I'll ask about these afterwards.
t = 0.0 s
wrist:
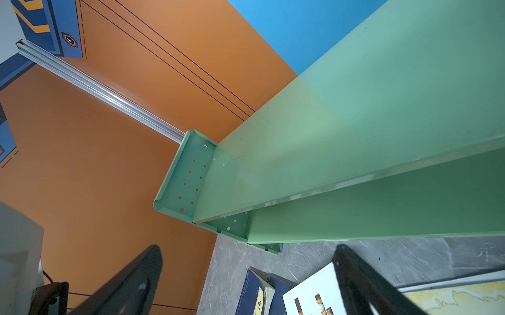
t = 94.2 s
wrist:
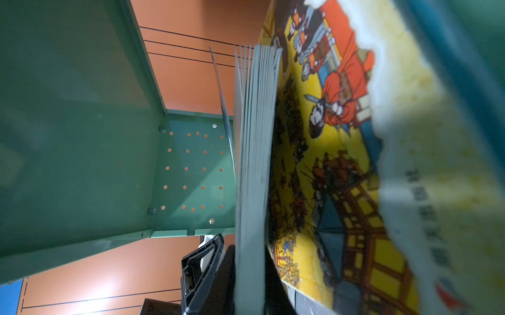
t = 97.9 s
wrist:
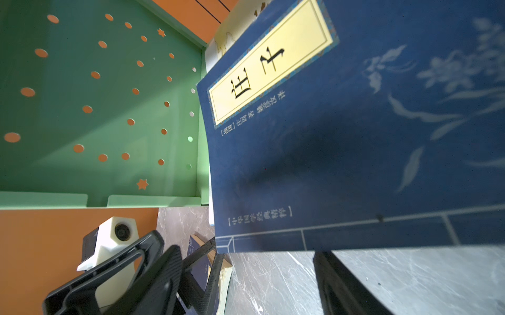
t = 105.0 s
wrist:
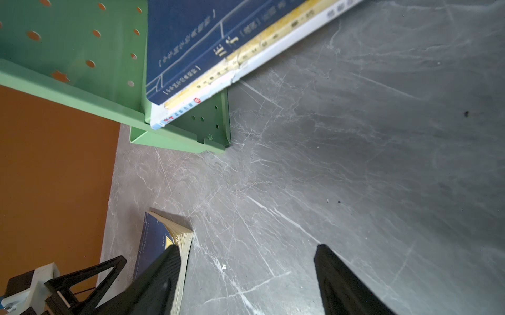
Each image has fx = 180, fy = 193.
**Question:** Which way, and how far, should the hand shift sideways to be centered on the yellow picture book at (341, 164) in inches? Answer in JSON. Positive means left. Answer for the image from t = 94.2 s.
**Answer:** {"left_in": -1.6}

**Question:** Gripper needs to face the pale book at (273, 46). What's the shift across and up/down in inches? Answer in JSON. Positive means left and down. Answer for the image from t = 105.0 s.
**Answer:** {"left_in": -0.4, "down_in": -3.7}

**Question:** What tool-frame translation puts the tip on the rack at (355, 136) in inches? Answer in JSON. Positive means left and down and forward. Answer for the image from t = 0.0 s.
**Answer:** {"left_in": -3.7, "down_in": -1.2, "forward_in": 3.3}

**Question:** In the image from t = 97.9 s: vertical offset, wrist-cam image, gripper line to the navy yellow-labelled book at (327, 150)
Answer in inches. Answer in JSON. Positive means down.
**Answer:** {"down_in": -2.0}

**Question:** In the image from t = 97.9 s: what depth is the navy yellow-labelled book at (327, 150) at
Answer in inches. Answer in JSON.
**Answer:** {"answer_in": 3.4}

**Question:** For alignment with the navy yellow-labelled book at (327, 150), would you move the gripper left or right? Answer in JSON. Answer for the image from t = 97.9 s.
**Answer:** {"answer": "right"}

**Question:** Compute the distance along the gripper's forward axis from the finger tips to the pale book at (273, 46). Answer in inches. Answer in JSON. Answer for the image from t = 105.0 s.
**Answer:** {"answer_in": 1.3}

